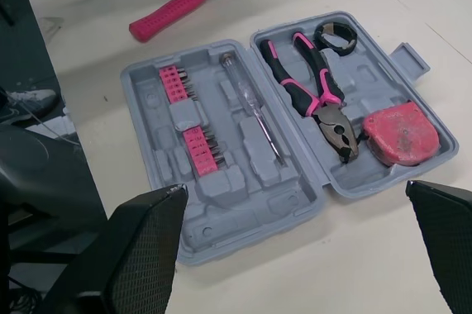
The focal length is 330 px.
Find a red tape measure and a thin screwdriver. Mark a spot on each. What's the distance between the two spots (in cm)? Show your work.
Red tape measure: pixel (401, 132), depth ≈ 28.2 cm
Thin screwdriver: pixel (253, 108), depth ≈ 29.9 cm
Gap across the image ≈ 13.2 cm
Depth gap = 29.9 - 28.2 = 1.7 cm
Distance = √(gap across the image² + depth gap²) = √(13.2² + 1.7²) = 13.3 cm
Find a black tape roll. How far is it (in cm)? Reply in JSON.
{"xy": [336, 37], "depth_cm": 35.7}
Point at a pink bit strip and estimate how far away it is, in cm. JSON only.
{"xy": [199, 152], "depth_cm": 27.2}
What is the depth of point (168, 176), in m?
0.262
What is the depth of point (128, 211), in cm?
7.4
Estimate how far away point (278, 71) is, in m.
0.318
